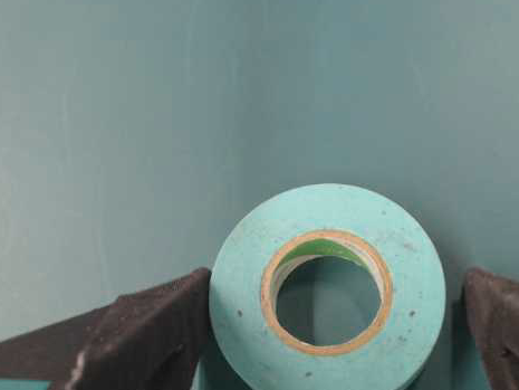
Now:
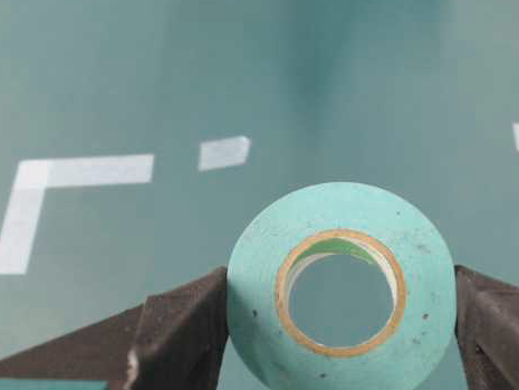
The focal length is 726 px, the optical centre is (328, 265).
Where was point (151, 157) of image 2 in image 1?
out of view
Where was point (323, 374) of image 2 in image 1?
moved
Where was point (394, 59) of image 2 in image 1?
out of view
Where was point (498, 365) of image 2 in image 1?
on the gripper
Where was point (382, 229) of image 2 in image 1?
moved
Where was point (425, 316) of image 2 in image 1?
moved
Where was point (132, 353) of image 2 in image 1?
on the gripper
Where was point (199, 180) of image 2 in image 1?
out of view
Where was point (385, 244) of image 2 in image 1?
moved
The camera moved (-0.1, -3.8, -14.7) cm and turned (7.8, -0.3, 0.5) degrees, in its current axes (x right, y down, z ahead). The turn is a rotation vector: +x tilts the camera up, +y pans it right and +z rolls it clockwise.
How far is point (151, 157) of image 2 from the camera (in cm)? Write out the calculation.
In image 1: out of view, so can't triangulate
Estimated depth ≈ 38.9 cm
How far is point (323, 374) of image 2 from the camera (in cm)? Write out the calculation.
In image 1: it moved, so can't triangulate
Estimated depth ≈ 15.6 cm
